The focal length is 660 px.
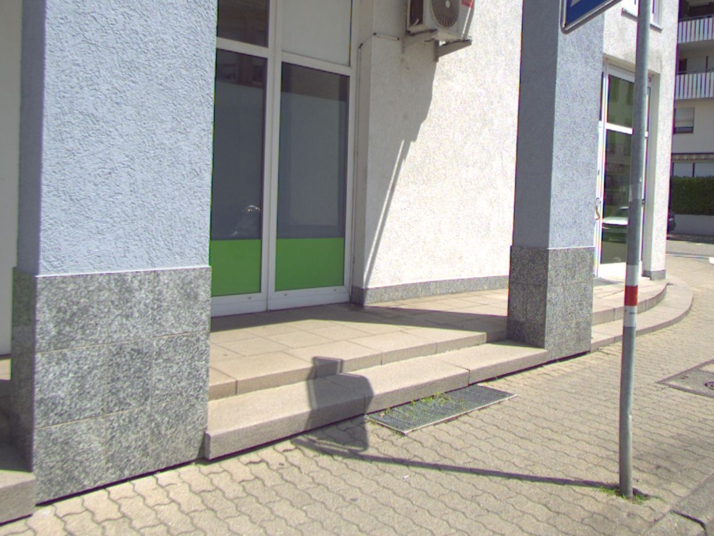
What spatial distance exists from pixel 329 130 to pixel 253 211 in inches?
45.5

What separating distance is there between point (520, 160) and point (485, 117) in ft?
7.00

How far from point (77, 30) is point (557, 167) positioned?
394cm

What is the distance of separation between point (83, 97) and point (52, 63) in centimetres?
18

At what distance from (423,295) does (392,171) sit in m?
1.34

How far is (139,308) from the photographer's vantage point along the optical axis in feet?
16.4

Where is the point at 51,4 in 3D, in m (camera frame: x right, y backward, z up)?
(-1.25, -2.59, 1.03)

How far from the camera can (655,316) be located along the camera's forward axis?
24.2 feet

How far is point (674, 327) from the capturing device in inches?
282

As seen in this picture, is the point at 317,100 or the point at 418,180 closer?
the point at 317,100

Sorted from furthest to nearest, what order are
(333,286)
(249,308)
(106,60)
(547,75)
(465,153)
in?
(465,153)
(333,286)
(249,308)
(547,75)
(106,60)

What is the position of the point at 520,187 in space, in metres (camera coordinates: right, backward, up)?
(1.39, -5.61, 0.67)

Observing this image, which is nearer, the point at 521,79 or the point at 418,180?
the point at 521,79

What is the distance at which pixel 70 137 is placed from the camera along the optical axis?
107 inches

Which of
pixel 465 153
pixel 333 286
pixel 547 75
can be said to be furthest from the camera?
pixel 465 153

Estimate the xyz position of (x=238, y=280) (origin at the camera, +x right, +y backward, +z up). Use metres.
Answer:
(-1.02, -5.65, -0.10)

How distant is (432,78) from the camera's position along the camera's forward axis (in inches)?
270

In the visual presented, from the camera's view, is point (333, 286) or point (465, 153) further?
point (465, 153)

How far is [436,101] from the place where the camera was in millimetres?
6916

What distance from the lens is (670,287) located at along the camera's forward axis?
31.2 feet

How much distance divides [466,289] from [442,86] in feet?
7.23

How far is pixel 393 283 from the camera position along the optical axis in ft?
22.0

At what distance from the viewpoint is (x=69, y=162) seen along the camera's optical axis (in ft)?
8.93
